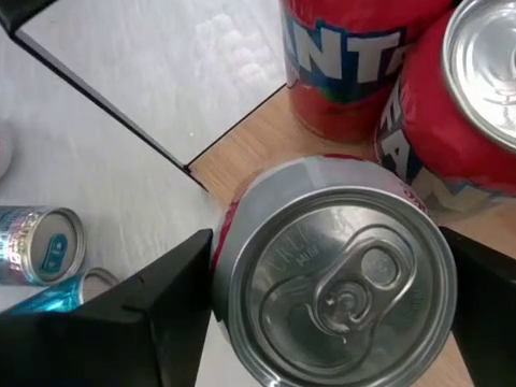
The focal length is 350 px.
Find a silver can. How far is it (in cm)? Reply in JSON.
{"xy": [335, 272], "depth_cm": 8.0}
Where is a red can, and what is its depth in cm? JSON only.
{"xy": [349, 37], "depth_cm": 11.6}
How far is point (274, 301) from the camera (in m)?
0.081
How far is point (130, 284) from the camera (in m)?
0.070
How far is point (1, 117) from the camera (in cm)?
28.4
